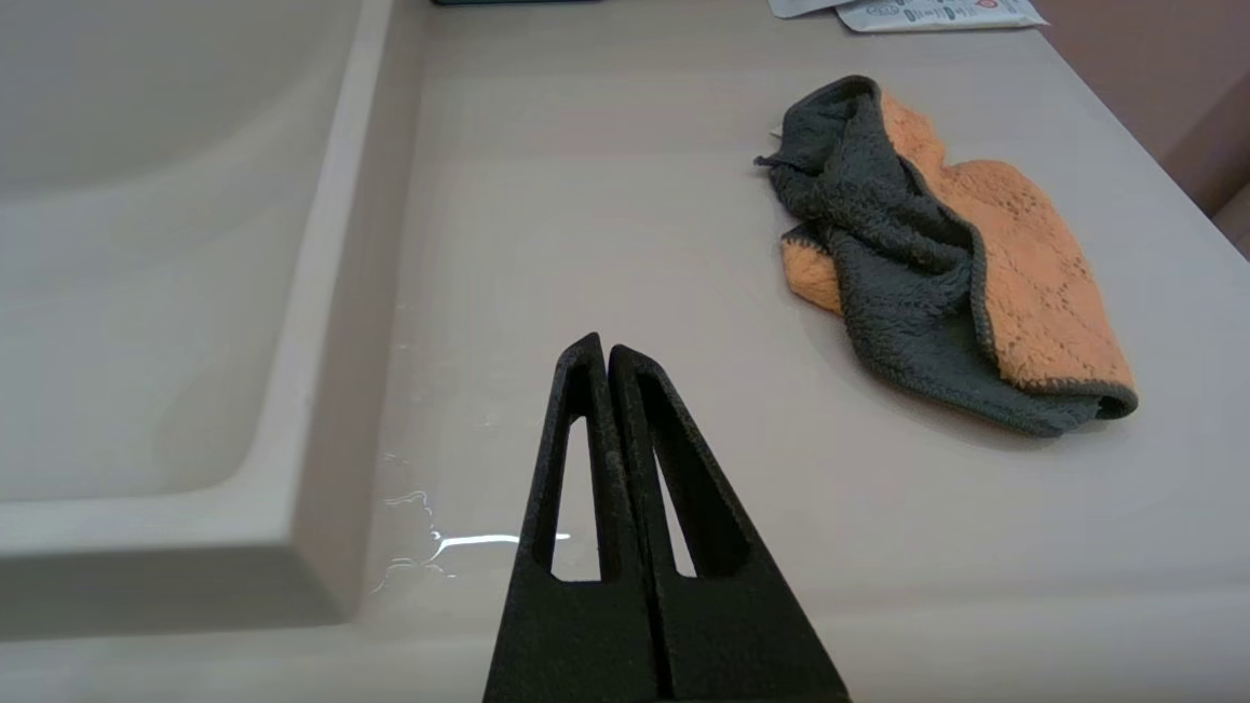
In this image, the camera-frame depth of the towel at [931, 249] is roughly 0.273 metres.
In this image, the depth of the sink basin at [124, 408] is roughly 0.303 metres.
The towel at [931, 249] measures 0.174 metres across.
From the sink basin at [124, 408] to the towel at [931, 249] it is 0.346 metres.
